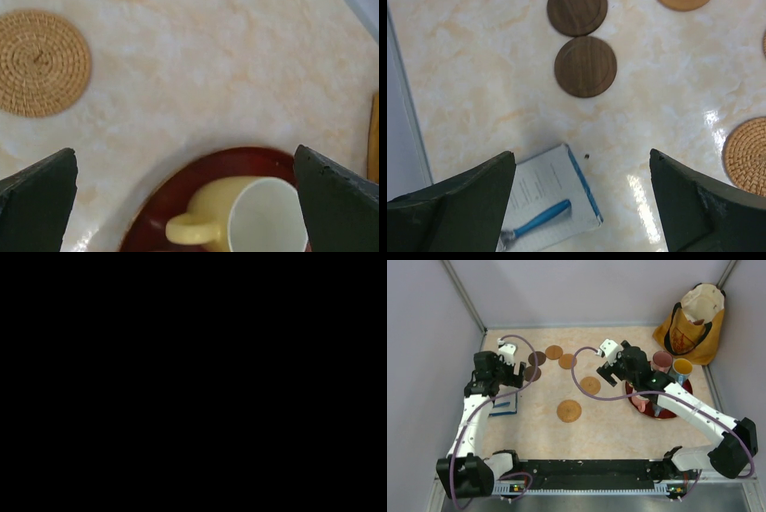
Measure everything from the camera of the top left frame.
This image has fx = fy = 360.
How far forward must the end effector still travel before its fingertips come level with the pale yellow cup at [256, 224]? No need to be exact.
5 centimeters.
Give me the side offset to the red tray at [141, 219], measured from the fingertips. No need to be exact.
Left 5 centimeters.
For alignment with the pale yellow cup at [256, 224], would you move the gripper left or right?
Right.
